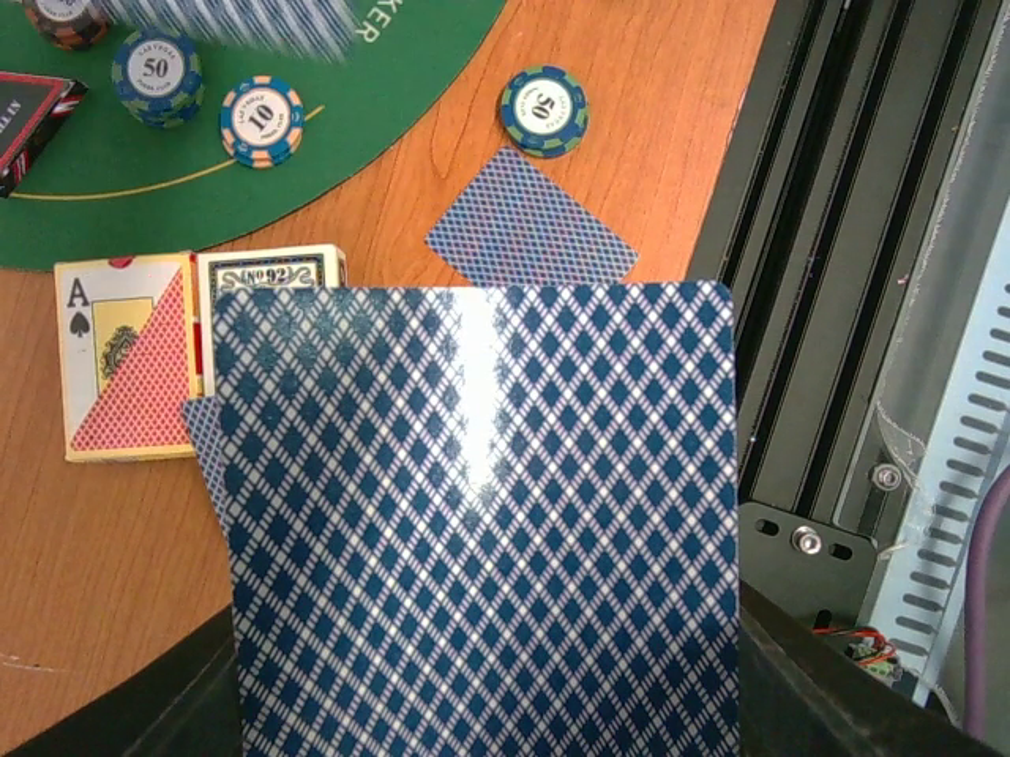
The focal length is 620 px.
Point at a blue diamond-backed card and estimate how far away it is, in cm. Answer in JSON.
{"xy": [482, 495], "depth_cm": 7.0}
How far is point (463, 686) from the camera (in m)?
0.062
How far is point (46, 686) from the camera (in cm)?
29.8
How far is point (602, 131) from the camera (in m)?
0.295
